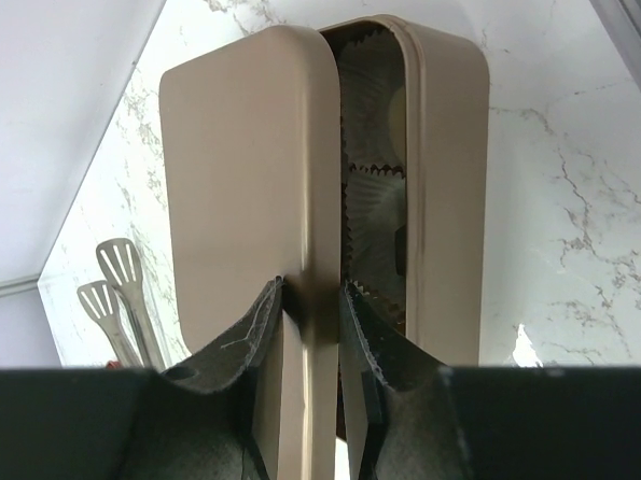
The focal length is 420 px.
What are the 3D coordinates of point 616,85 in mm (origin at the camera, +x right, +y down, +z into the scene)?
(106, -55, 148)

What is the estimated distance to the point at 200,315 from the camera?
232mm

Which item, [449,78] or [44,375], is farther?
[449,78]

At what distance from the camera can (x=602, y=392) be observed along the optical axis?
0.033m

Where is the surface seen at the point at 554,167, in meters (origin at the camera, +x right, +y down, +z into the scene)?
(0.094, -0.029, 0.167)

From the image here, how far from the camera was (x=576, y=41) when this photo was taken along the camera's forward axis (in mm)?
154

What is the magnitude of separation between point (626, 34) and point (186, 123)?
0.190 meters

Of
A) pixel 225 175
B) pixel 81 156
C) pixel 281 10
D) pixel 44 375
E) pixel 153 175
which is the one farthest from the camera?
pixel 81 156

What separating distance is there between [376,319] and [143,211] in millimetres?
408

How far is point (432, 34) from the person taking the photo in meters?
0.146

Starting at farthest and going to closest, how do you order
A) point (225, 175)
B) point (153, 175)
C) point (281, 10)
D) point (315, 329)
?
point (153, 175) > point (281, 10) > point (225, 175) > point (315, 329)

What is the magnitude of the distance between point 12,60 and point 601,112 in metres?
0.453

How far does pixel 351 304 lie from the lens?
4.76 inches

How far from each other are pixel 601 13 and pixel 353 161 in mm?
104

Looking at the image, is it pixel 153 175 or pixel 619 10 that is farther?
pixel 153 175

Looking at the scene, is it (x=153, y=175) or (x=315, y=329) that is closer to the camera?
(x=315, y=329)

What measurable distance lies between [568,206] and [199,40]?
28.5 centimetres

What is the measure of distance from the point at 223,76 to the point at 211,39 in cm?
16.3

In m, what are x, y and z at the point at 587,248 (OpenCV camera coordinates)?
(0.105, 0.003, 0.165)

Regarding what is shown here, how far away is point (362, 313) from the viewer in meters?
0.112

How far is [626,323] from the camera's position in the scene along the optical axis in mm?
161

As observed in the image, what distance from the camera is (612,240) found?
15.8 centimetres

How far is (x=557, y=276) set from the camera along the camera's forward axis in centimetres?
17.4
